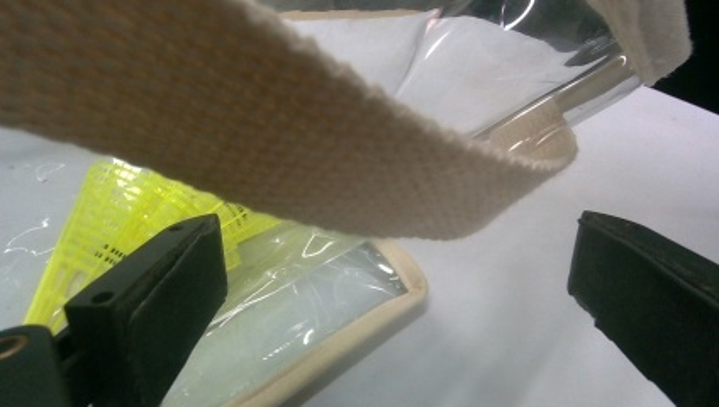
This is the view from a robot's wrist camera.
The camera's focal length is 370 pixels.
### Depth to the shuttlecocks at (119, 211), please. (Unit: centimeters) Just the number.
12.8

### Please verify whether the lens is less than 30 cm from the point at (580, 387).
yes

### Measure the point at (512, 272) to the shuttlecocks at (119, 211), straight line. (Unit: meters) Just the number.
0.188

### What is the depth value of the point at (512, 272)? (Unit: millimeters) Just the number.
202

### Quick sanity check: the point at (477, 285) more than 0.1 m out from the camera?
yes

